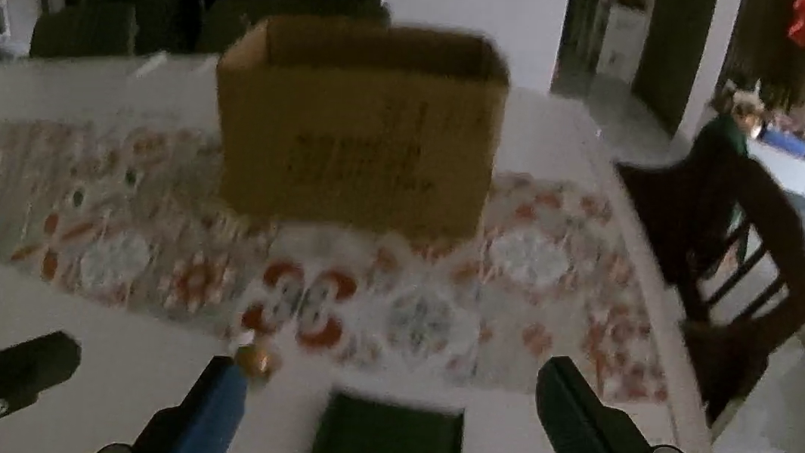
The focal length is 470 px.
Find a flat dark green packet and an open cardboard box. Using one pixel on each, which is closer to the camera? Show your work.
Flat dark green packet: at (388, 439), depth ≈ 25.3 cm
Open cardboard box: at (362, 128), depth ≈ 35.3 cm
Compare the depths: 25.3 < 35.3
Closer: flat dark green packet
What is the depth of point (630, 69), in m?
3.109
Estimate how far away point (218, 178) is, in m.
0.472
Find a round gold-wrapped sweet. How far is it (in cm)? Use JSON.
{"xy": [256, 359], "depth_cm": 28.6}
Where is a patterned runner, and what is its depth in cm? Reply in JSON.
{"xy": [97, 197], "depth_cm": 43.3}
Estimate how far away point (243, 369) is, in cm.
28.3
